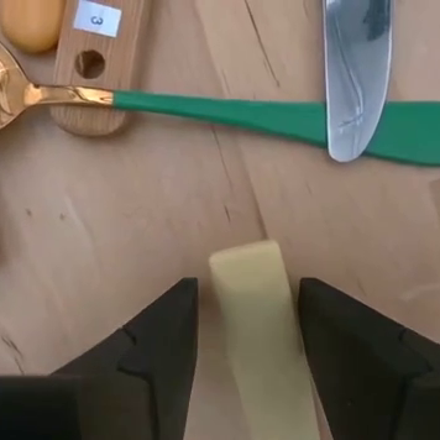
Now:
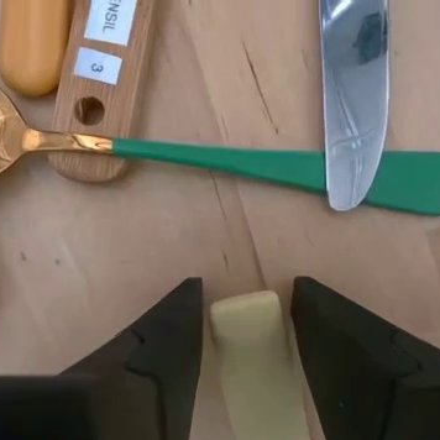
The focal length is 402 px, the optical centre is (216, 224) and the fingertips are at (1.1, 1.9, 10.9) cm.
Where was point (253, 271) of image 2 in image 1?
[255, 223]
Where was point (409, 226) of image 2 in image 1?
[412, 177]
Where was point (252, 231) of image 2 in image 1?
[254, 184]
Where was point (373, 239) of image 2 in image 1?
[375, 192]
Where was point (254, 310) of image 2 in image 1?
[255, 259]
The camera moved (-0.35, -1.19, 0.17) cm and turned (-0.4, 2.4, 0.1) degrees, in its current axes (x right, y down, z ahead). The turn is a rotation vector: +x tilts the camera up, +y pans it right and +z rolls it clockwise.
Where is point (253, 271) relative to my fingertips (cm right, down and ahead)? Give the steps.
In image 1: (255, 223)
Lens distortion: small
With the camera's turn undone = (255, 223) rotated by (0.4, -2.4, -0.1) degrees = (238, 220)
Disparity in y = 220 − 271 = -51 px
Pixels from centre = 220 − 224 = -4 px
Depth = (focal length × move down − pixels from centre × move ahead) / disparity = (402 × (-1.19) − (-4) × 0.17) / (-51) = (-478.38 − (-0.68)) / (-51) = -477.7 / (-51) = 9.4 cm
Right of the camera = (x − centre x) × depth / focal length = (253 − 216) × 9.4 / 402 = 0.9 cm
Down from the camera = (y − centre y) × depth / focal length = (271 − 224) × 9.4 / 402 = 1.1 cm
From the fingertips = (right, down, depth) − fingertips = (0.9, 1.1, 9.4) − (1.1, 1.9, 10.9) = (-0.2, -0.8, -1.5) cm
If I closed now, would that point be between the fingertips? maybe
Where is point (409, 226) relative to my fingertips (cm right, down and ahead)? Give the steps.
In image 1: (412, 177)
Lens distortion: small
With the camera's turn undone = (412, 177) rotated by (0.4, -2.4, -0.1) degrees = (392, 175)
Disparity in y = 175 − 226 = -51 px
Pixels from centre = 175 − 224 = -49 px
Depth = (focal length × move down − pixels from centre × move ahead) / disparity = (402 × (-1.19) − (-49) × 0.17) / (-51) = (-478.38 − (-8.33)) / (-51) = -470.05 / (-51) = 9.2 cm
Right of the camera = (x − centre x) × depth / focal length = (409 − 216) × 9.2 / 402 = 4.4 cm
Down from the camera = (y − centre y) × depth / focal length = (226 − 224) × 9.2 / 402 = 0.0 cm
From the fingertips = (right, down, depth) − fingertips = (4.4, 0.0, 9.2) − (1.1, 1.9, 10.9) = (3.3, -1.9, -1.7) cm
If I closed now, would that point be between the fingertips? no
